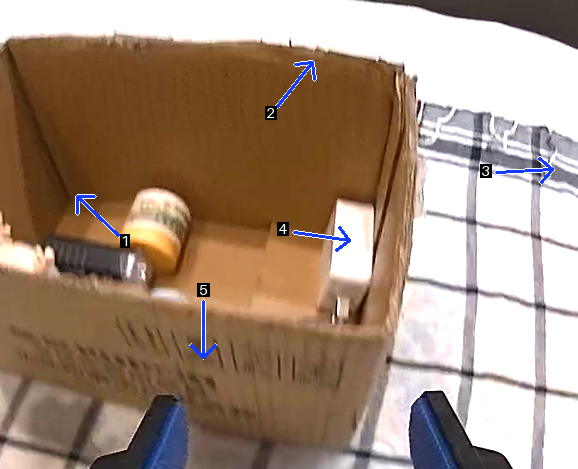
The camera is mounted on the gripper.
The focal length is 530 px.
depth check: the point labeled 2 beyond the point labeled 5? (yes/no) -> Yes.
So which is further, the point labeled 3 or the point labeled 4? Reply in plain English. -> The point labeled 3 is deeper.
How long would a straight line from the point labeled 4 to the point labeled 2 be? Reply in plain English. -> Close to 10.1 centimetres.
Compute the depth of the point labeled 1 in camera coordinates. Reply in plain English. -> The depth is 37.0 centimetres.
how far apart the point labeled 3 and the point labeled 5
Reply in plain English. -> Around 35.4 centimetres.
